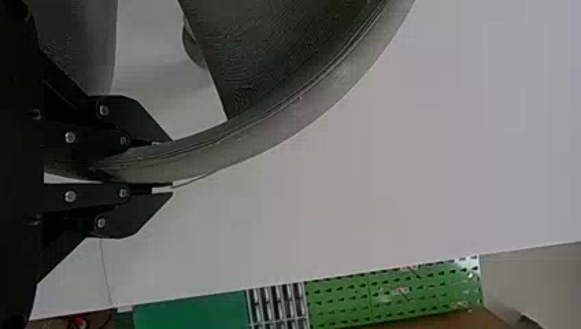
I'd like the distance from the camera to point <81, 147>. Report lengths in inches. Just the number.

4.0

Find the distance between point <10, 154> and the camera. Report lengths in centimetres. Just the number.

7.3

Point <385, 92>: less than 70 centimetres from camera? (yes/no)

yes

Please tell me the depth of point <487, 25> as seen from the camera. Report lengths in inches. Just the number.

14.7

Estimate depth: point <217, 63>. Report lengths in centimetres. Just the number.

13.4

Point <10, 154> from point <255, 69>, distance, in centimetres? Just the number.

8.9

